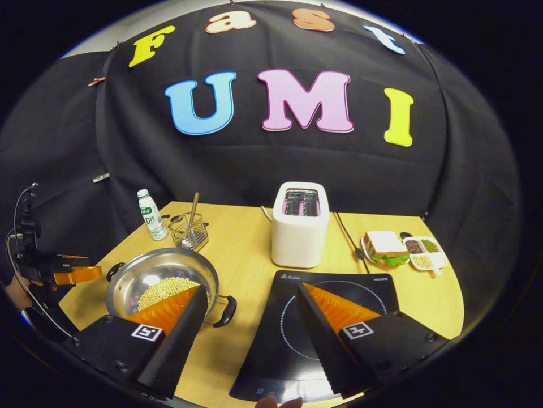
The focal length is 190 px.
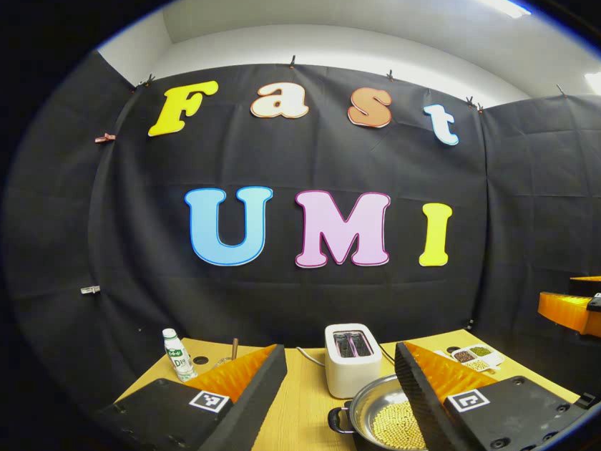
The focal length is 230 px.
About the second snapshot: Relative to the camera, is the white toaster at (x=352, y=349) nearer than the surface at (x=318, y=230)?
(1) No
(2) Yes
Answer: 2
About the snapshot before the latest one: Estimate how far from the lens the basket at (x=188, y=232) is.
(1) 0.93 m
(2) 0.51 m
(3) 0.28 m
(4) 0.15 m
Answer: 2
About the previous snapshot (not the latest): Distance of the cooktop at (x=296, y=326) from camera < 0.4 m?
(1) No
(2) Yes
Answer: 2
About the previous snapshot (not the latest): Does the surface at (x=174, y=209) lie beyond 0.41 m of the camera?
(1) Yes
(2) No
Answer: 1
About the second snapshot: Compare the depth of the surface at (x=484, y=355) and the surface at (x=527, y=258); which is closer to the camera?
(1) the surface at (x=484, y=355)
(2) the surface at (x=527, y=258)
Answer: 1
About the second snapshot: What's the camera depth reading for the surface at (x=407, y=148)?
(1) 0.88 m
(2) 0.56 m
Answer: 1
